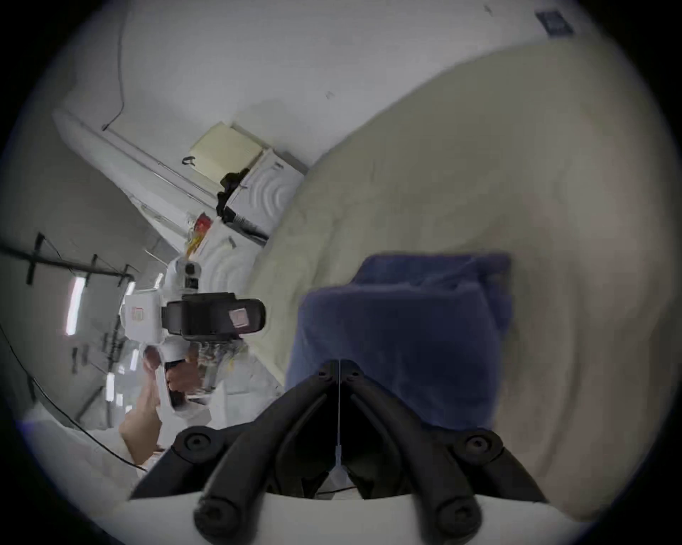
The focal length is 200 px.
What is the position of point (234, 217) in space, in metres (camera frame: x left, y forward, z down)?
(0.663, 1.120, -0.347)

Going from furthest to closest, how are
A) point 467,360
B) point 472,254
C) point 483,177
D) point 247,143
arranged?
point 247,143 > point 483,177 > point 472,254 > point 467,360

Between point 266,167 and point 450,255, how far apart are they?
1.408 m

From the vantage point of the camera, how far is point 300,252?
1.601ft

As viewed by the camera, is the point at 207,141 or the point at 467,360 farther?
the point at 207,141

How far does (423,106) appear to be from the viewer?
38.4 centimetres

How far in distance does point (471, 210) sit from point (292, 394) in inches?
8.21

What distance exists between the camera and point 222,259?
1022 millimetres

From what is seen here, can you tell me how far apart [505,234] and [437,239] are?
70 mm

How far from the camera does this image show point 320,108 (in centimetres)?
94.1

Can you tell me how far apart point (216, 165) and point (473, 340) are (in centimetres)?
156.0

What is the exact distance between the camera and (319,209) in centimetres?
54.1

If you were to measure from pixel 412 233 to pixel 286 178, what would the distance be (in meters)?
1.328

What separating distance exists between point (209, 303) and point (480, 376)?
0.246 meters

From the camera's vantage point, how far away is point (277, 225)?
1009mm

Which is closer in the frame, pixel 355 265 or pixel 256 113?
pixel 355 265

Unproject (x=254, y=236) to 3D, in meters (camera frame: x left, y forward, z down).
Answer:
(0.563, 1.216, -0.235)

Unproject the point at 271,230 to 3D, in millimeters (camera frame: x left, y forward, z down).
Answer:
(441, 1204, -269)

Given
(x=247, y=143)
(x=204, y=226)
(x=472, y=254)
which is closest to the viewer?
(x=472, y=254)

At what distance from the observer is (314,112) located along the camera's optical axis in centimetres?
98.0

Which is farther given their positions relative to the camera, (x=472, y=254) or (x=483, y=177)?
(x=483, y=177)

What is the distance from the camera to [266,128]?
1.187 meters

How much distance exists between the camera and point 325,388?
0.078 metres
